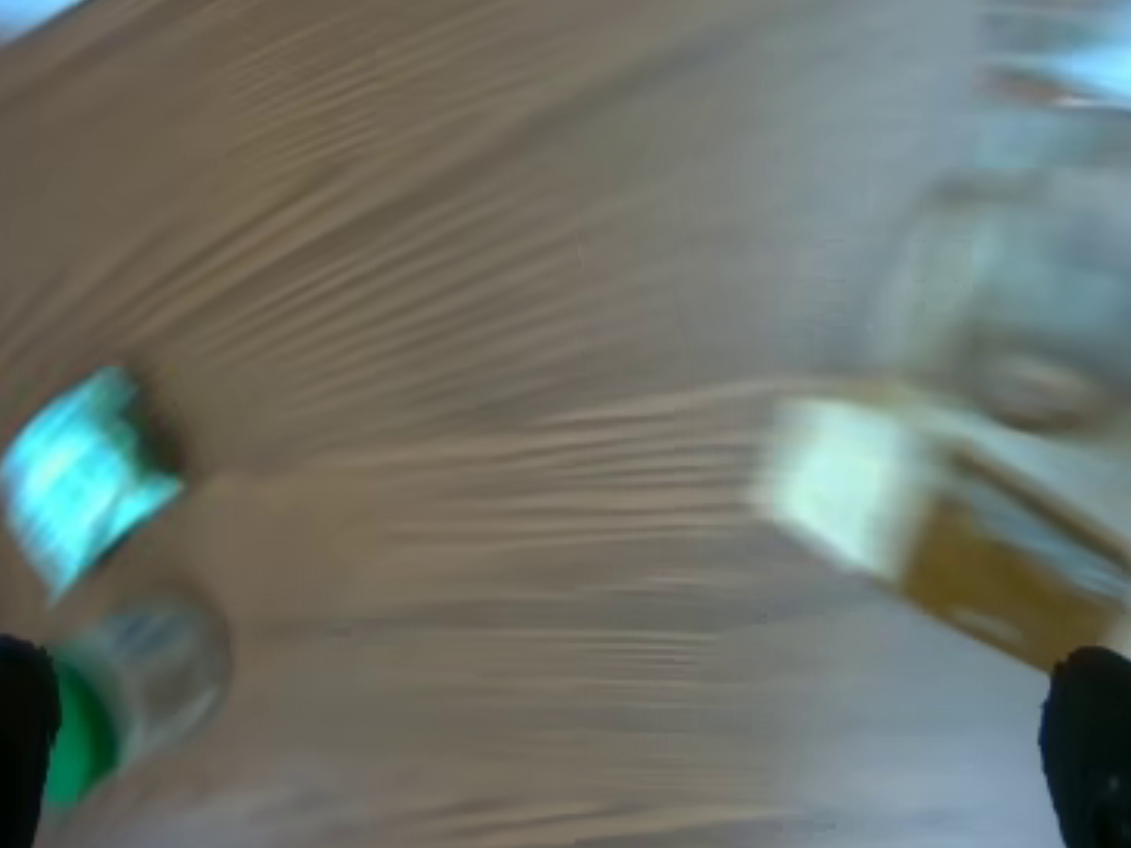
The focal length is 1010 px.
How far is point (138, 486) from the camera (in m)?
0.485
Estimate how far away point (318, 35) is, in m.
0.413
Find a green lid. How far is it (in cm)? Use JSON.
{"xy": [88, 743], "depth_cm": 43.2}
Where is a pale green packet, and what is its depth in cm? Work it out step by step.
Position in the image: (82, 483)
Endpoints: (34, 420), (129, 531)
Span in the image = √((129 - 34)² + (531 - 420)²) = 146 px
Physical span ≈ 7.3 cm
Depth = focal length × physical span / span in the image = 1010 × 7.3 / 146 = 50.5 cm
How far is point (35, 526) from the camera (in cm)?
52.3
